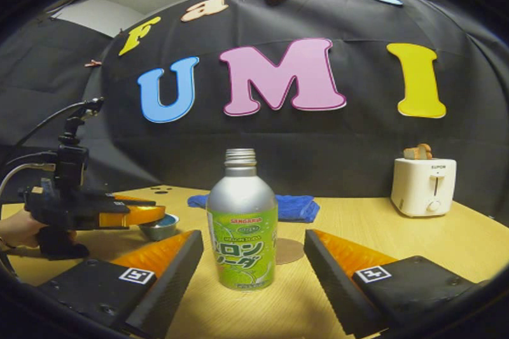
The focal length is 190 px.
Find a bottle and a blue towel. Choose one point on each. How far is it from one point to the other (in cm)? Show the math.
Bottle: at (241, 203), depth ~ 15.6 cm
Blue towel: at (298, 209), depth ~ 38.9 cm
Offset across the image ~ 12.3 cm
Depth offset = 38.9 - 15.6 = 23.3 cm
Total distance = sqrt(offset across the image**2 + depth offset**2) = sqrt(12.3**2 + 23.3**2) = 26.3 cm
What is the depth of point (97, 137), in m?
0.57
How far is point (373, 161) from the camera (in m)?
0.46
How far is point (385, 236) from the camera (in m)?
0.25
